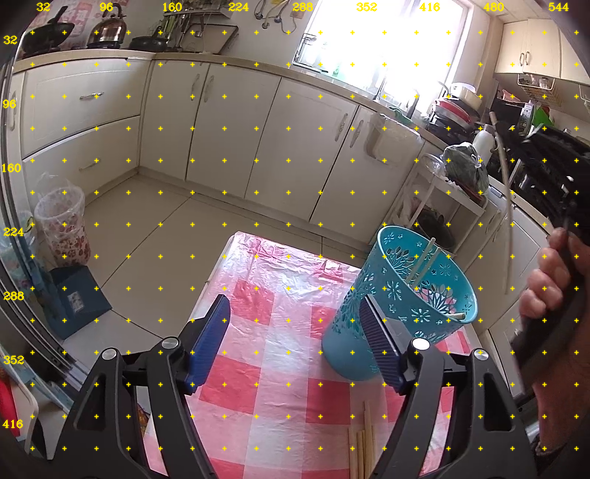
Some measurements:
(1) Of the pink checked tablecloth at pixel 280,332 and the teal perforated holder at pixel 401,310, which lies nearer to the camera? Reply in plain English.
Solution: Closer: the teal perforated holder
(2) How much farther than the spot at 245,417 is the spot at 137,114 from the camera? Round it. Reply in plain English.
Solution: The gap is 0.74 meters.
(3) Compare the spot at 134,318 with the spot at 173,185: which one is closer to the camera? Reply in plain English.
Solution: the spot at 134,318
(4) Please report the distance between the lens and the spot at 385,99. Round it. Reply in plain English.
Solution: 1.28 meters or so.
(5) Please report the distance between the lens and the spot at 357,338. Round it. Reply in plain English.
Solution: I'd estimate 0.20 meters.
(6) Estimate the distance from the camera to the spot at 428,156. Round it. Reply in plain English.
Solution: 0.84 meters or so.
